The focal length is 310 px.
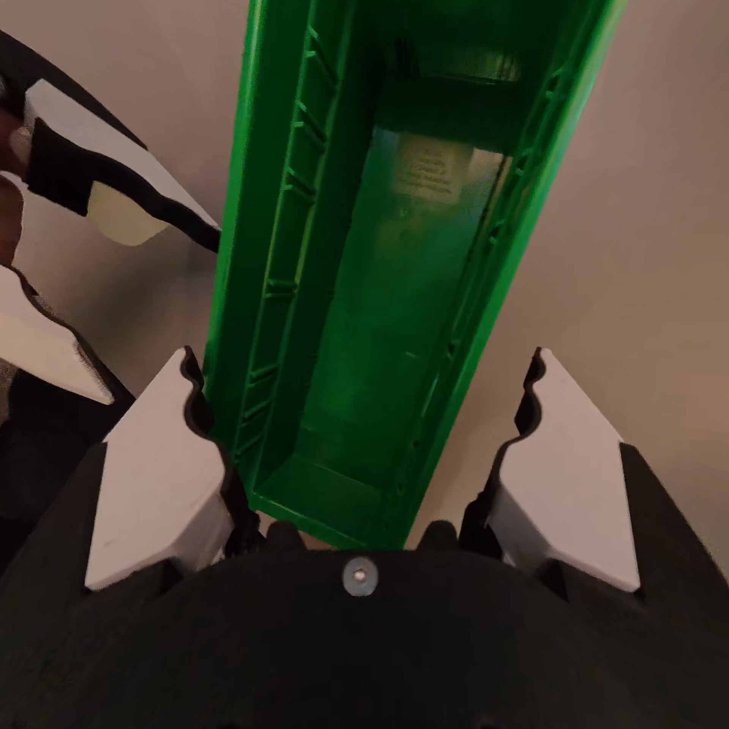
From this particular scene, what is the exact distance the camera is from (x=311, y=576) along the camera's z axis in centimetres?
4.9

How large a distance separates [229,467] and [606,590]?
76mm

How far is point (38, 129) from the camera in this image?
12.7 cm

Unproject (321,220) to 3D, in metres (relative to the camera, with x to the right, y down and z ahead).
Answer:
(-0.022, -0.072, 0.153)

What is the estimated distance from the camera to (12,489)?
0.32m

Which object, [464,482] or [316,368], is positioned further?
[464,482]

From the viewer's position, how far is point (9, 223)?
0.15 meters

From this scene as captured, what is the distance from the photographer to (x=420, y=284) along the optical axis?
0.17 metres

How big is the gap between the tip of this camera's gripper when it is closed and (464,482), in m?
0.14

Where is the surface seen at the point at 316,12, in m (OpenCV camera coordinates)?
(-0.017, -0.124, 0.108)

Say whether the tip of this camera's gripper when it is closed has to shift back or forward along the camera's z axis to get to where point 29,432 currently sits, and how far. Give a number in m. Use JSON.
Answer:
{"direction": "forward", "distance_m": 0.155}

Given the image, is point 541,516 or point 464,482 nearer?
point 541,516

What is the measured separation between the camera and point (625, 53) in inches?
6.11

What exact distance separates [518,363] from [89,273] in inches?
13.16

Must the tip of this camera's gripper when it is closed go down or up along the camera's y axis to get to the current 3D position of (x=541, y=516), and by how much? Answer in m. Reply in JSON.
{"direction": "down", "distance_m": 0.046}

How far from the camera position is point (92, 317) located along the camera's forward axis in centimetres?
25.6

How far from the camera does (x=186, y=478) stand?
0.07 meters

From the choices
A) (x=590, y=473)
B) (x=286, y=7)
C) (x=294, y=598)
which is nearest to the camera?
(x=294, y=598)

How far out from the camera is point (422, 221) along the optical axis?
166mm

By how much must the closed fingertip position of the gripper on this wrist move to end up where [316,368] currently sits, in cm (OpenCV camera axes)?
(-3.2, 1.8, 5.0)

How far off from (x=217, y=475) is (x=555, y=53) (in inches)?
7.49

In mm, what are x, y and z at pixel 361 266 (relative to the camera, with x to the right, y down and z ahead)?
(-2, -58, 181)

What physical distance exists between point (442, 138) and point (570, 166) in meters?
0.08

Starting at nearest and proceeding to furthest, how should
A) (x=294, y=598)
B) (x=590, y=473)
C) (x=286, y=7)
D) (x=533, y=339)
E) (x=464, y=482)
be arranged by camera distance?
(x=294, y=598) < (x=590, y=473) < (x=286, y=7) < (x=533, y=339) < (x=464, y=482)

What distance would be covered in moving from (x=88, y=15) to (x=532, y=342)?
1.185 ft

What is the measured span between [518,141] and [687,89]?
0.10 metres

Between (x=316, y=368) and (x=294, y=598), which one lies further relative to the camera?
(x=316, y=368)
